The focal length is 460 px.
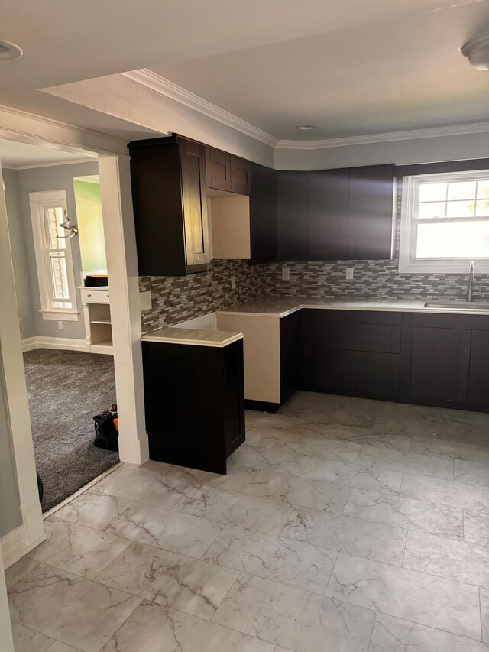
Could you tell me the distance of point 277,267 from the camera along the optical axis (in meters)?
5.06

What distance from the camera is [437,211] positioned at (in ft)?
14.4

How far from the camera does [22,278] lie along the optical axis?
6.45m

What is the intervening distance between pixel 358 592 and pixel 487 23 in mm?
2618

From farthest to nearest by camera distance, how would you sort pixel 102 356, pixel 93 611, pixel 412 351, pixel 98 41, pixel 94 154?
pixel 102 356 → pixel 412 351 → pixel 94 154 → pixel 93 611 → pixel 98 41

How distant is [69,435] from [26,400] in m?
1.54

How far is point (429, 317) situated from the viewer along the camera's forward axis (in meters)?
3.94

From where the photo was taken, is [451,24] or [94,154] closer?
[451,24]

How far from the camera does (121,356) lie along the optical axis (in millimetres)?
3096

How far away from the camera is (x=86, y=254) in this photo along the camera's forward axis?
20.7ft

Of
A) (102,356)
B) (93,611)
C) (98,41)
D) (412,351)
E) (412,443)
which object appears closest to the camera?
(98,41)

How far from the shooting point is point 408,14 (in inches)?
52.3

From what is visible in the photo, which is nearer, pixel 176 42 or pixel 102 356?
pixel 176 42

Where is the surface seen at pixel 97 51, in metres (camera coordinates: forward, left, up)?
(1.54, 0.49, 0.92)

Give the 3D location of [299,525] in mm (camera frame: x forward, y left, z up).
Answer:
(2479, -298, -1072)

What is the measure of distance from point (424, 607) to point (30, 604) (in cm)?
168

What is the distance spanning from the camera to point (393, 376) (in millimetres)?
4188

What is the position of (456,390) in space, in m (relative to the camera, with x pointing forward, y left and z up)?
(3.98, -1.83, -0.56)

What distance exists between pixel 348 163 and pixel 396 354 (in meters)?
1.88

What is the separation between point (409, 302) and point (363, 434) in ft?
4.71

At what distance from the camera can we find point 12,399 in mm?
2240

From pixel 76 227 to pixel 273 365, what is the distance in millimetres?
3616

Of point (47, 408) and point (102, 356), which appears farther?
point (102, 356)
